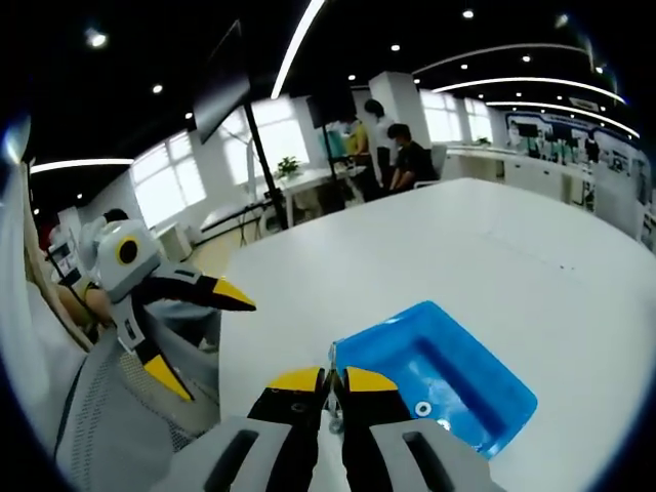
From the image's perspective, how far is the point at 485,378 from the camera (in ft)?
0.455

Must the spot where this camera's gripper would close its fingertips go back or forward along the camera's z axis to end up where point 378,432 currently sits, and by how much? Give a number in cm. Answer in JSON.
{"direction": "back", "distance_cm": 7.6}

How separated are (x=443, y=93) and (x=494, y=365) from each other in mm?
5666

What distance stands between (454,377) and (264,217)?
7.116ft

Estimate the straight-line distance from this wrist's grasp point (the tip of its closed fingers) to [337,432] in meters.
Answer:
0.107

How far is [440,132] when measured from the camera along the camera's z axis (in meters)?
3.712

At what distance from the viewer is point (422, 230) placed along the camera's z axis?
0.492 meters

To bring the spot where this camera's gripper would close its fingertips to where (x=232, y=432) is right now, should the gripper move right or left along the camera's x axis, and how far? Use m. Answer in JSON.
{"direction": "left", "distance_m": 0.034}

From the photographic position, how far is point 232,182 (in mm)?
3435

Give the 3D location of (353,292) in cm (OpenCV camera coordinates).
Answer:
(3.6, 4.9, 35.2)

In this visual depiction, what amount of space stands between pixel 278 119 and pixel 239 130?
73.4cm

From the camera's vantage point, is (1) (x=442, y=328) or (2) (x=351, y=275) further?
(2) (x=351, y=275)

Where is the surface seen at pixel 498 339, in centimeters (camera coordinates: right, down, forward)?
(20.3, 9.4, 19.4)

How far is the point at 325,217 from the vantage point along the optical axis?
0.748 meters

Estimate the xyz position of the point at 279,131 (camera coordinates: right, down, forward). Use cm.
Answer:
(-93.9, -236.9, 334.3)

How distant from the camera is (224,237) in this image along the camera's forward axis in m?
3.592

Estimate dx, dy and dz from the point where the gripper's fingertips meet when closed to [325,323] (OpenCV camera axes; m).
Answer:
(-0.012, 0.026, 0.179)

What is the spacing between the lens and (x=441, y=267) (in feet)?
1.149

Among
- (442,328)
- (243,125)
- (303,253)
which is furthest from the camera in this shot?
(243,125)

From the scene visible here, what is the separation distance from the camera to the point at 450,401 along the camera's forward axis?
0.156 m

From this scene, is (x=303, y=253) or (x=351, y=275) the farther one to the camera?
(x=303, y=253)

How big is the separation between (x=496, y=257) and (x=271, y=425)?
0.435 m

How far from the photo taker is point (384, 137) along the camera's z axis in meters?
2.029

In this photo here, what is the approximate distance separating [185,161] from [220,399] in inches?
167.28

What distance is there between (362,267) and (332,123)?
1636 millimetres

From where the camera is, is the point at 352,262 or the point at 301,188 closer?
the point at 352,262

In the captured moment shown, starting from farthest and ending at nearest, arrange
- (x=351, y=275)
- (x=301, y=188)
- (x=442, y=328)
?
(x=301, y=188)
(x=351, y=275)
(x=442, y=328)
